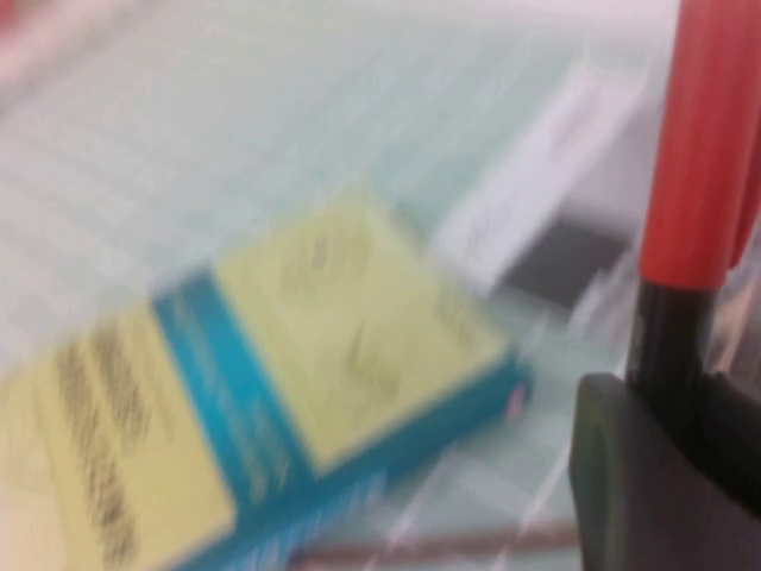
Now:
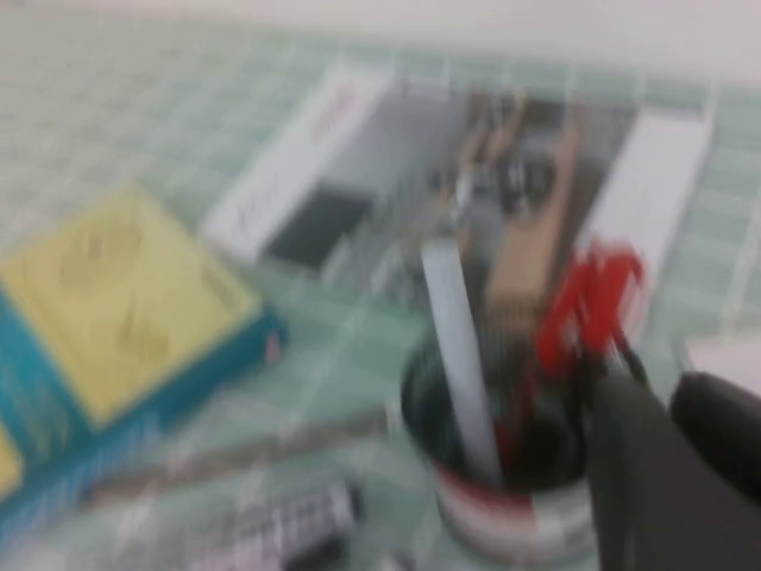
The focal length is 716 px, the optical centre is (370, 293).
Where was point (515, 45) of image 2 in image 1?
out of view
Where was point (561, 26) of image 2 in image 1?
out of view
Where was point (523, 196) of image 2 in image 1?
out of view
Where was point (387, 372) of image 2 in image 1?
hidden
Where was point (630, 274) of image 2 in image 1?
out of view
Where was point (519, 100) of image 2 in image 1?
out of view
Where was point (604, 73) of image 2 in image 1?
out of view
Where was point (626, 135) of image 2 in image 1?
out of view
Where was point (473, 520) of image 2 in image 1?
out of view
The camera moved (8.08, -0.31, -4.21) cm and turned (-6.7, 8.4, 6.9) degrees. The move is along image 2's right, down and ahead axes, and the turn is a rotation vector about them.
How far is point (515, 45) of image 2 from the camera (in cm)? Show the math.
In image 1: out of view, so can't triangulate
Estimated depth ≈ 56.6 cm
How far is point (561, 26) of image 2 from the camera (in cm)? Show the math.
In image 1: out of view, so can't triangulate
Estimated depth ≈ 54.2 cm
